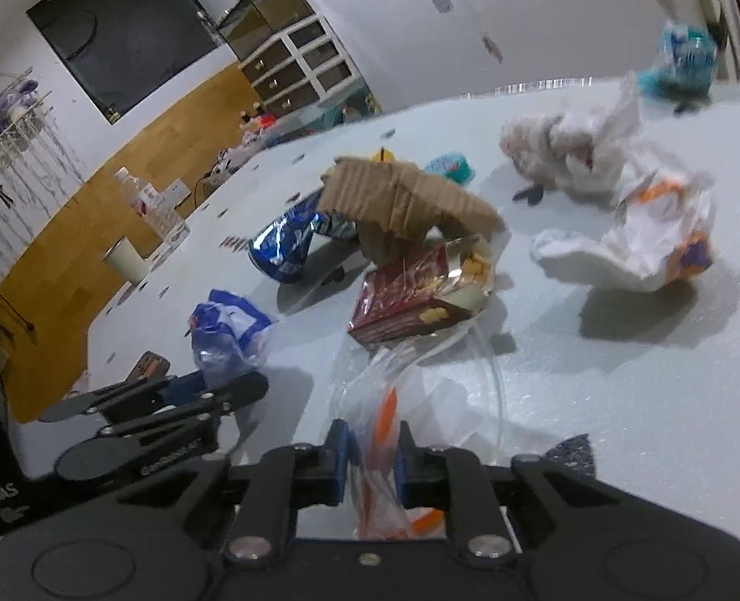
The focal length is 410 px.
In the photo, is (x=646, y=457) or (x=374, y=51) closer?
(x=646, y=457)

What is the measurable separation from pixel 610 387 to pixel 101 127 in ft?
5.991

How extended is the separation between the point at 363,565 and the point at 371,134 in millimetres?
674

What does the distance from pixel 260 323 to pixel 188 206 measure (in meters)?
1.527

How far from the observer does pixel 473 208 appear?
27.2 centimetres

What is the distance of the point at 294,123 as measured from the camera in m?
1.315

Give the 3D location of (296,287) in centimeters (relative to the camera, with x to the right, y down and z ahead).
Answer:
(-7.1, -1.3, 39.0)

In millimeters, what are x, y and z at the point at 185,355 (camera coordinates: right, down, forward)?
(-210, 59, 429)

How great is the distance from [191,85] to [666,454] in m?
1.919

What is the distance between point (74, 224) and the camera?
4.264ft

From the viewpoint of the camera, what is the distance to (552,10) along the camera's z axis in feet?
2.397

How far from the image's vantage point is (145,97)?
1400 millimetres

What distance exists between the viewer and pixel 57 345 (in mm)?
1298

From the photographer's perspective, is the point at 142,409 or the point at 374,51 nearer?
the point at 142,409

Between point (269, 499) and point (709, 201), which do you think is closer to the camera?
point (269, 499)

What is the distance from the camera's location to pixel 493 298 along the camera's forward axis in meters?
0.241

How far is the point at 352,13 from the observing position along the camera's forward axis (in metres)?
1.126

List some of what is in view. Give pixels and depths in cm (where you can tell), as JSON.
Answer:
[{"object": "orange strip", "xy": [384, 419]}, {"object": "white tissue wad", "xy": [568, 152], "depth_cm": 24.3}, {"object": "teal wrapper", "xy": [685, 58]}]
